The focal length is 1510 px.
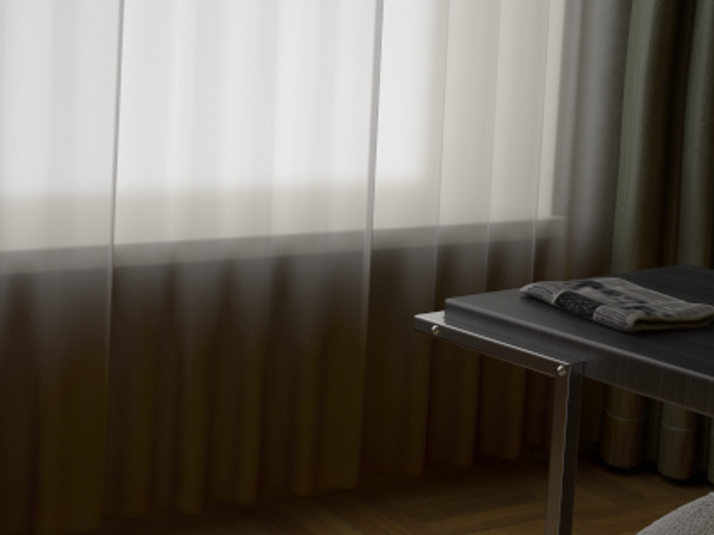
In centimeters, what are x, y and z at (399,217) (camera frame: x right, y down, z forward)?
(8, -9, 265)

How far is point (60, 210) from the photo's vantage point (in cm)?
228

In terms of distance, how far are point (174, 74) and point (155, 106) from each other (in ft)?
0.21

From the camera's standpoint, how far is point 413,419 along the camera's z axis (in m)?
2.70

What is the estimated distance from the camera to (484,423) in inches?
112

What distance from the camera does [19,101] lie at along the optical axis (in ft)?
7.43

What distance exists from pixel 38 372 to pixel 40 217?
0.78ft

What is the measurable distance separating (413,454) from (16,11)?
3.44 feet

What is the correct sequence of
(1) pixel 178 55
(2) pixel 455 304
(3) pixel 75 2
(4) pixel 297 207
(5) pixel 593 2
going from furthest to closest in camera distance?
(5) pixel 593 2 → (4) pixel 297 207 → (1) pixel 178 55 → (3) pixel 75 2 → (2) pixel 455 304

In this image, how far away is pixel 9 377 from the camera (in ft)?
7.70

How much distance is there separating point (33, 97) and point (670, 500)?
4.43 ft

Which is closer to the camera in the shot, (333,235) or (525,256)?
(333,235)

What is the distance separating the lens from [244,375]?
2.52 meters

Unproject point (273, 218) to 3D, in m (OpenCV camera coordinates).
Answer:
(-0.14, -0.08, 2.51)

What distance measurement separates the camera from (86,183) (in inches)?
91.0

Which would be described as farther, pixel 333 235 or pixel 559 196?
pixel 559 196

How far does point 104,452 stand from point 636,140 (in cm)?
110

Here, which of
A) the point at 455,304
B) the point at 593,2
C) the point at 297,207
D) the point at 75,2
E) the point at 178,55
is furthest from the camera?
the point at 593,2

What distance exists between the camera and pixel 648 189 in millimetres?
2764

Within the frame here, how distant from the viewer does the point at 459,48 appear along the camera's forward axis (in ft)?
8.67

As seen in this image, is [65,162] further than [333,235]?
No

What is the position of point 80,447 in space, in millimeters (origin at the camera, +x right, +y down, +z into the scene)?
(-426, 276, 2394)

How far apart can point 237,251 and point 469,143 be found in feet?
1.56
